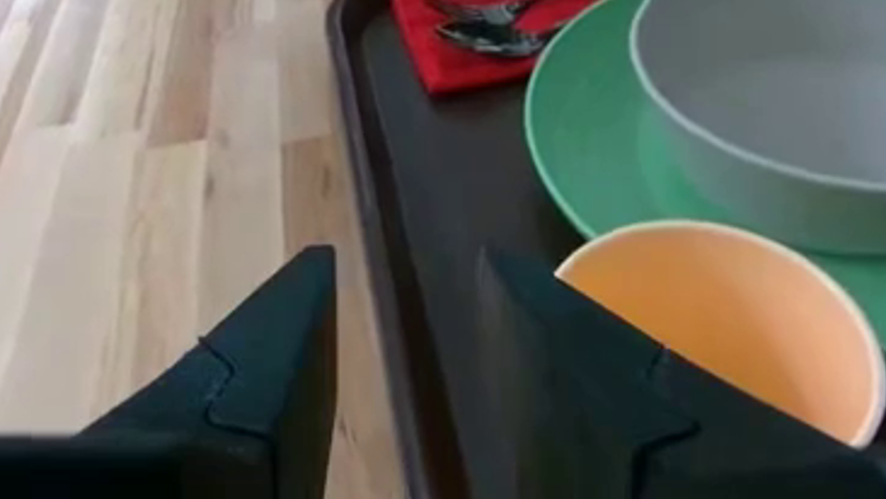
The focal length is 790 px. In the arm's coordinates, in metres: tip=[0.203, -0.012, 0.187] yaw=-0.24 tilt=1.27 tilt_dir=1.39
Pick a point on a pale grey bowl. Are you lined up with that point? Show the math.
Pale grey bowl: at (877, 73)
Going straight down, the gripper lands: below the picture
Offset right in the picture ~ 0.216 m
Offset up in the picture ~ 0.244 m
Picture right, in the arm's axes = (cos(yaw), sin(yaw)) = (cos(-0.24), sin(-0.24)) = (0.971, -0.238)
Picture up, in the arm's axes = (-sin(yaw), cos(yaw)) = (0.238, 0.971)
Move = offset right * picture right + offset up * picture up = 0.216 * (0.971, -0.238) + 0.244 * (0.238, 0.971) = (0.268, 0.186) m
Goal = tip + move = (0.203, -0.012) + (0.268, 0.186) = (0.471, 0.174) m
Distance to move = sqrt(0.268**2 + 0.186**2) = 0.326 m
Lined up (within 0.02 m)? 0.326 >= 0.02, so no
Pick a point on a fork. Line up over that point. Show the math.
Fork: at (478, 13)
Going straight down, the gripper lands: below the picture
Offset right in the picture ~ 0.041 m
Offset up in the picture ~ 0.372 m
Picture right, in the arm's axes = (cos(yaw), sin(yaw)) = (cos(-0.24), sin(-0.24)) = (0.971, -0.238)
Picture up, in the arm's axes = (-sin(yaw), cos(yaw)) = (0.238, 0.971)
Move = offset right * picture right + offset up * picture up = 0.041 * (0.971, -0.238) + 0.372 * (0.238, 0.971) = (0.128, 0.351) m
Goal = tip + move = (0.203, -0.012) + (0.128, 0.351) = (0.331, 0.339) m
Distance to move = sqrt(0.128**2 + 0.351**2) = 0.374 m
Lined up before the move (within 0.02 m)? 0.374 >= 0.02, so no
